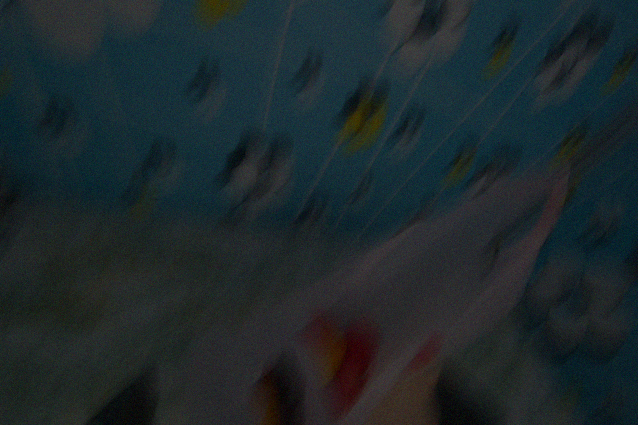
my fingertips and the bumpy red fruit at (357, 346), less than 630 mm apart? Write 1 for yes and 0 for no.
1
